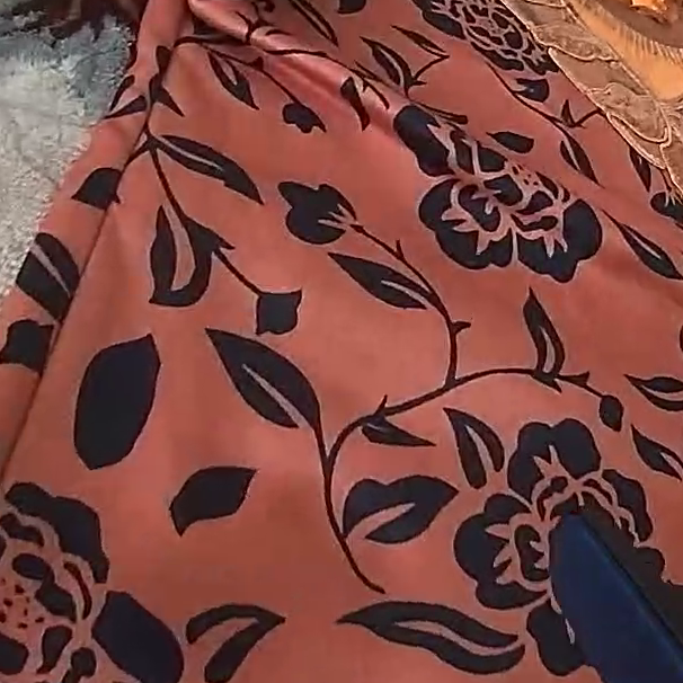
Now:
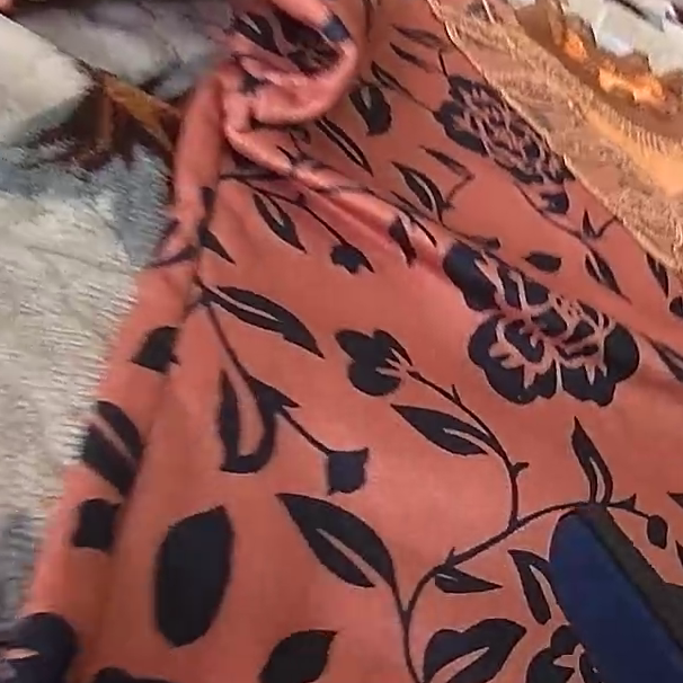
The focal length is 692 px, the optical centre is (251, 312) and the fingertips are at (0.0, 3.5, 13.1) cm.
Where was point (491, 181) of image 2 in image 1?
[466, 63]
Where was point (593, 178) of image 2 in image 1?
[579, 72]
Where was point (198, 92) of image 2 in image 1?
out of view
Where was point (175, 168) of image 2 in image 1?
[138, 33]
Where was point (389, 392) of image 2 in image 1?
[329, 242]
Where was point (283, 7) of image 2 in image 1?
out of view
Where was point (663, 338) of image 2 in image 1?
[633, 224]
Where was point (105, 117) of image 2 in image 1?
out of view
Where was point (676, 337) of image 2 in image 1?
[650, 226]
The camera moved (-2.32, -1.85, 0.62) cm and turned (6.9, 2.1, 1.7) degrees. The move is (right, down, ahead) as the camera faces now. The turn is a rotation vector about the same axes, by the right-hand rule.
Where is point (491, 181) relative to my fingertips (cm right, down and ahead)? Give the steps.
Same point in image 1: (466, 63)
Lens distortion: significant, but it mostly cancels in the depth
Without the rotation = (466, 63) rotated by (-6.9, -2.1, -1.7) degrees = (426, 150)
Shift in x = 426 - 491 = -65 px
Pixels from centre = 426 - 251 = 175 px
Depth = (focal length * move right - pixels from centre * move ahead) / shift = (692 * (-2.32) - 175 * 0.62) / (-65) = (-1605.44 - 108.5) / (-65) = -1713.94 / (-65) = 26.4 cm
Right of the camera ≈ 9.7 cm
Down from the camera ≈ -5.3 cm
Offset = (right, down, depth) - fingertips = (9.7, -5.3, 26.4) - (0.0, 3.5, 13.1) = (9.7, -8.8, 13.3) cm
Is that point where the fingertips would close? no
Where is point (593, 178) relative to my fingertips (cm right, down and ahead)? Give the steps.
Same point in image 1: (579, 72)
Lens distortion: significant, but it mostly cancels in the depth
Without the rotation = (579, 72) rotated by (-6.9, -2.1, -1.7) degrees = (532, 156)
Shift in x = 532 - 593 = -61 px
Pixels from centre = 532 - 251 = 281 px
Depth = (focal length * move right - pixels from centre * move ahead) / shift = (692 * (-2.32) - 281 * 0.62) / (-61) = (-1605.44 - 174.22) / (-61) = -1779.66 / (-61) = 29.2 cm
Right of the camera ≈ 16.0 cm
Down from the camera ≈ -6.3 cm
Offset = (right, down, depth) - fingertips = (16.0, -6.3, 29.2) - (0.0, 3.5, 13.1) = (16.0, -9.8, 16.1) cm
Is that point where the fingertips would close? no
